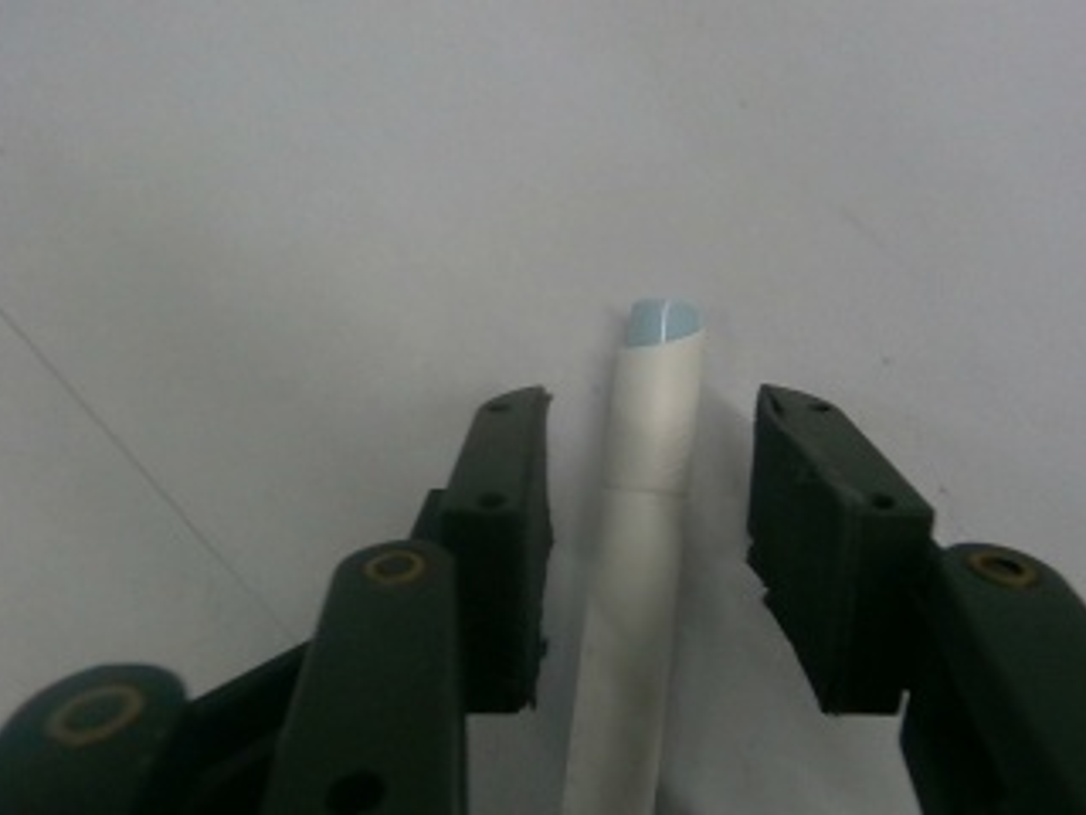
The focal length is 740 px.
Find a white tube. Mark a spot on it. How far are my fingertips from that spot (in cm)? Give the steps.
Where the fingertips would meet: at (644, 449), depth ≈ 11.2 cm
White tube: at (615, 752), depth ≈ 10.0 cm
Forward = object depth - fingertip depth = 10.0 - 11.2 = -1.2 cm
Right of the fingertips ≈ -0.5 cm
Down from the fingertips ≈ 4.1 cm
Total distance = √(forward² + right² + down²) = √((-1.2)² + (-0.5)² + 4.1²) = 4.3 cm
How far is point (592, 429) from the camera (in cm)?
11.5
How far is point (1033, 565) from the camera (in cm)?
6.8
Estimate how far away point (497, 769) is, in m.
0.109
